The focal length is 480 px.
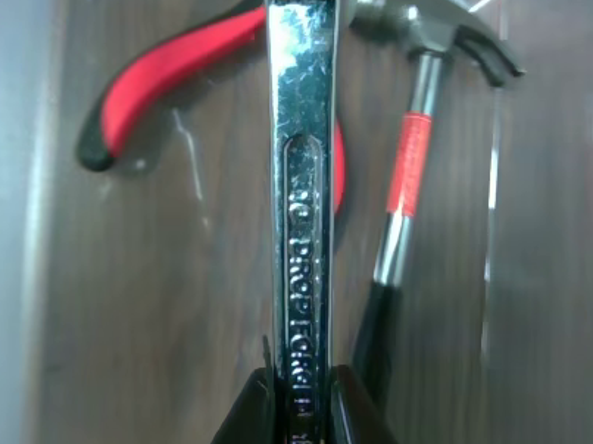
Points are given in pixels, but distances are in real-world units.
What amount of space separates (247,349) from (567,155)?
15.3 centimetres

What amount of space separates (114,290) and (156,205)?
1.24 inches

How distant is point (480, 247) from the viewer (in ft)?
0.623

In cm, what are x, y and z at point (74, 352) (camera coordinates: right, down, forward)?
(-7.3, 4.3, 15.5)

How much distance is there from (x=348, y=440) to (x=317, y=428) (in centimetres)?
1.5

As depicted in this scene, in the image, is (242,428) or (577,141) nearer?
(242,428)

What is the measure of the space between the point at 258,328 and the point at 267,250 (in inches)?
1.10

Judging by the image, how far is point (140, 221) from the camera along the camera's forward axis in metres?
0.159

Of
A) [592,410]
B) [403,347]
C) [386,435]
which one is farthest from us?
[592,410]

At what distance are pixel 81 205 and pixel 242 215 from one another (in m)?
0.052

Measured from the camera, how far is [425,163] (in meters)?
0.184

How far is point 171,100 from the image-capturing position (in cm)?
16.1

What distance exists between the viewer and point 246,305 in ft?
0.552

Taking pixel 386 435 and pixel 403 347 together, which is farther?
pixel 403 347

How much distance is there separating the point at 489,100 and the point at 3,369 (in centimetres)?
19.9

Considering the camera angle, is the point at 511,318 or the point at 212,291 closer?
the point at 212,291

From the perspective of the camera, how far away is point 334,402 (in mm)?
76

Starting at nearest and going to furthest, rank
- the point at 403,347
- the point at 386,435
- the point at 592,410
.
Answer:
the point at 386,435, the point at 403,347, the point at 592,410

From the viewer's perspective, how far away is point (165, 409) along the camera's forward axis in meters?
0.162

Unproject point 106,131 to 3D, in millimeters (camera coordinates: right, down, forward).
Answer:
(-55, -26, 139)

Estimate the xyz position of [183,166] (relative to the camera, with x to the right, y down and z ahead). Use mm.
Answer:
(-38, -19, 162)

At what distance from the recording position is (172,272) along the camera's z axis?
16.2 centimetres

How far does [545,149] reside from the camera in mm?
197
